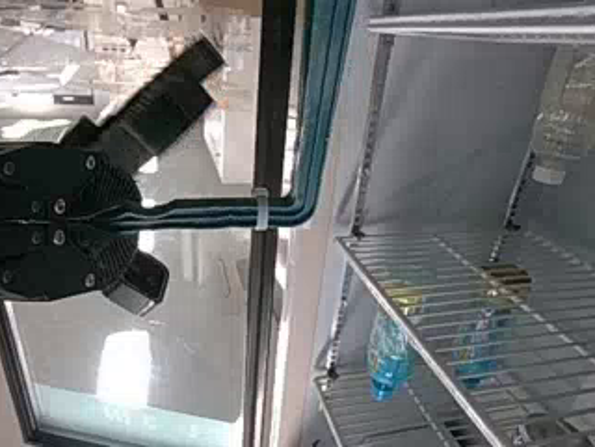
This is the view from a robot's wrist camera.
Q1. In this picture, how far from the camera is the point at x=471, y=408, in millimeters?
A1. 322

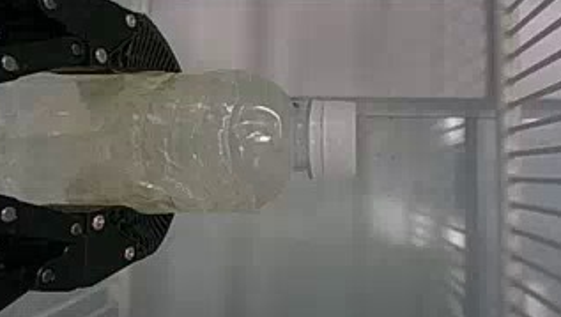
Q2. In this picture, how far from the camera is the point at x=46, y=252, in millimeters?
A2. 119

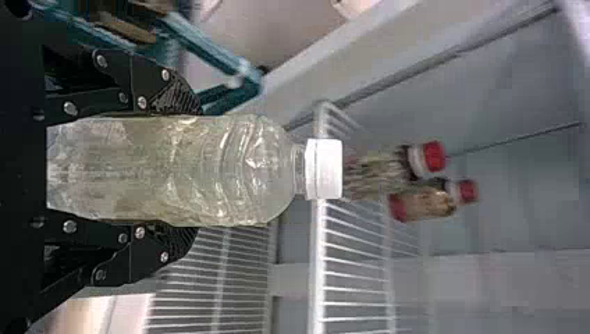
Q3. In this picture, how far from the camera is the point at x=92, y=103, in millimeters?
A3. 109

